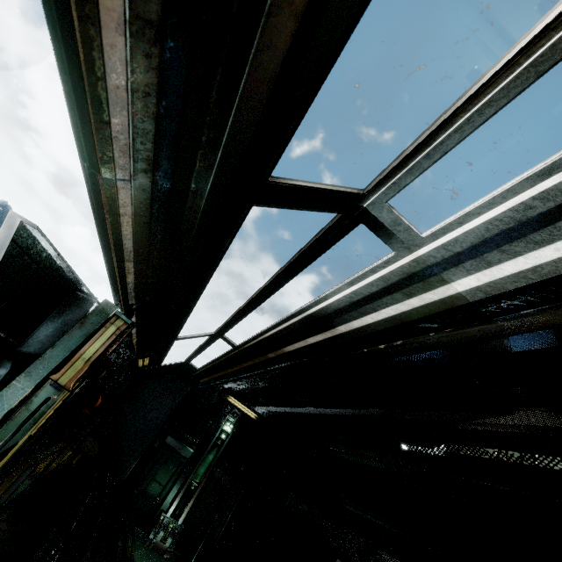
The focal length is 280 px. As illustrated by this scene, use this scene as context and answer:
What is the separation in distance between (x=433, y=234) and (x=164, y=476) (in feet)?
37.1

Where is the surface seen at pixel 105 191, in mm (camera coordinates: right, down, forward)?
(-686, -349, 1100)

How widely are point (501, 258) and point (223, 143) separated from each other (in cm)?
146

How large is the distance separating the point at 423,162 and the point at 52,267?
280cm

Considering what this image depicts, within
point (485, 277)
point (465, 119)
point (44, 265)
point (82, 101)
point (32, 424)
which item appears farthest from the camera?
point (44, 265)

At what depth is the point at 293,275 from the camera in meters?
2.43

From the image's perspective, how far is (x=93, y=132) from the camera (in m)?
0.86

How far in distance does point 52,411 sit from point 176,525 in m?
9.28

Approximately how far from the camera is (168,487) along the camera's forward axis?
364 inches

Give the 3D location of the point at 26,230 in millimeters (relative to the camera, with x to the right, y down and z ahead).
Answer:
(-1829, -363, 2021)

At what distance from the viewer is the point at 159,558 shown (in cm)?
771

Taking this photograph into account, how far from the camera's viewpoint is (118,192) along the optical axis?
112 centimetres

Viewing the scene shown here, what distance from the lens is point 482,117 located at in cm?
109

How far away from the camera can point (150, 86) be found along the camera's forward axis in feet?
2.51

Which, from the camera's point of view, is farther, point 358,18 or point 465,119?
point 465,119

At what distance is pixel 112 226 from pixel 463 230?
5.65 ft

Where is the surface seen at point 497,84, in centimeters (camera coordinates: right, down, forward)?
(77, -70, 100)

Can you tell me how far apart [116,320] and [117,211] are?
135 centimetres

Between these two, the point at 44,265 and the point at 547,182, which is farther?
the point at 44,265

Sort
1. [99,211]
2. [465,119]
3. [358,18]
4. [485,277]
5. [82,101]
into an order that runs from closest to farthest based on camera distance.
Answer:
[358,18]
[82,101]
[465,119]
[99,211]
[485,277]

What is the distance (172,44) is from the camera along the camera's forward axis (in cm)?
68

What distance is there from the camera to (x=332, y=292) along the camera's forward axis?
2.34 metres

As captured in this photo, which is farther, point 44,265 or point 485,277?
point 44,265
